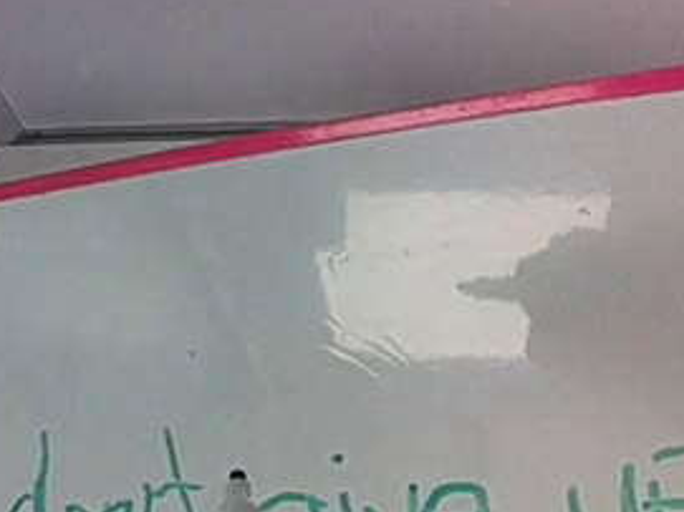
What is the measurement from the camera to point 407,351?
0.220m

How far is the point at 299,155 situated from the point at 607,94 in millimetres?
77

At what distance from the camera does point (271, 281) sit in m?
0.226

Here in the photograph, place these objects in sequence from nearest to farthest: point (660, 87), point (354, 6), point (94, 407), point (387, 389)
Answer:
point (660, 87), point (387, 389), point (94, 407), point (354, 6)

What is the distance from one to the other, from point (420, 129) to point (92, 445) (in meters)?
0.136

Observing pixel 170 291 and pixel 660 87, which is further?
pixel 170 291

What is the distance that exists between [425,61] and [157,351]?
0.489 metres

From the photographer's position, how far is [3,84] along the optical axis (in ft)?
3.157

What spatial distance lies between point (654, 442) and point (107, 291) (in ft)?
0.504

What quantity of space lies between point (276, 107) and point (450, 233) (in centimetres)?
59.9

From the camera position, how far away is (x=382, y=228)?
0.215 metres

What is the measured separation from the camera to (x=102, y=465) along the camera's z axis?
252mm

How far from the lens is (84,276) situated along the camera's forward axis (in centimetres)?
24.1

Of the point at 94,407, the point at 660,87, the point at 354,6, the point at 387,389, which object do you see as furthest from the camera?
the point at 354,6

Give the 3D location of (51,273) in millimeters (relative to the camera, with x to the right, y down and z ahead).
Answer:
(-84, 5, 244)

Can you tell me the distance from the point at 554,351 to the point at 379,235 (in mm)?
52

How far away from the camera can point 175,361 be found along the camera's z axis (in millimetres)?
238

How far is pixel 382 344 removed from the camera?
0.221m

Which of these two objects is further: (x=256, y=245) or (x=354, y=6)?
(x=354, y=6)

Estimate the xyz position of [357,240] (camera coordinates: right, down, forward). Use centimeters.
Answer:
(0.4, -0.4, 21.8)

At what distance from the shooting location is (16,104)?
98.2cm

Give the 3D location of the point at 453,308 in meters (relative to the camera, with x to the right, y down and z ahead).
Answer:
(0.028, 0.013, 0.215)

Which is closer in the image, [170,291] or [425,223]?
[425,223]
